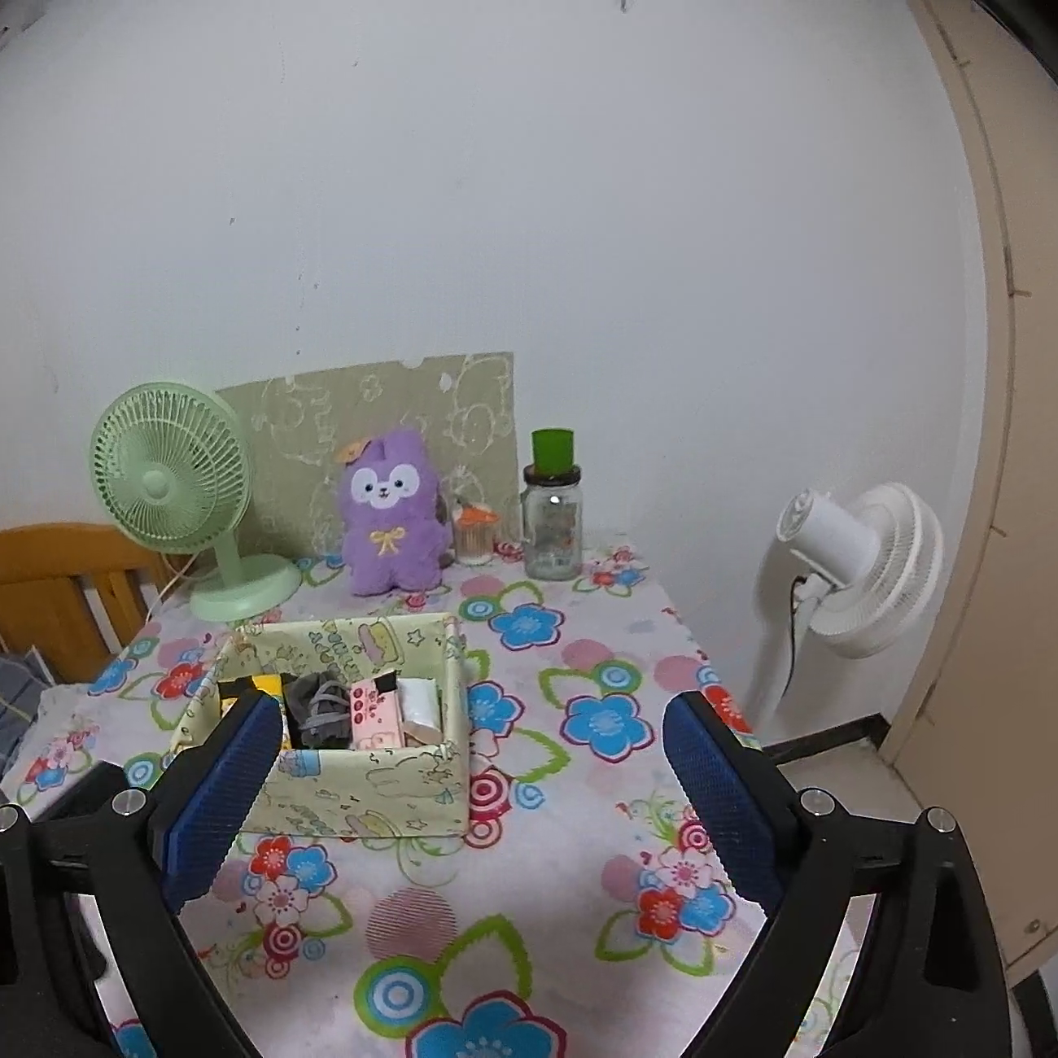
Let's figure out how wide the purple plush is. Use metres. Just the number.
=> 0.123
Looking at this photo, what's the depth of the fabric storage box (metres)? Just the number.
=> 0.283
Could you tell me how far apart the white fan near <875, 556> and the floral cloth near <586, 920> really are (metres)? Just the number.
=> 0.655
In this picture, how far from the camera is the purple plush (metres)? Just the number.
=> 0.620
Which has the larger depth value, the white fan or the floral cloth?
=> white fan
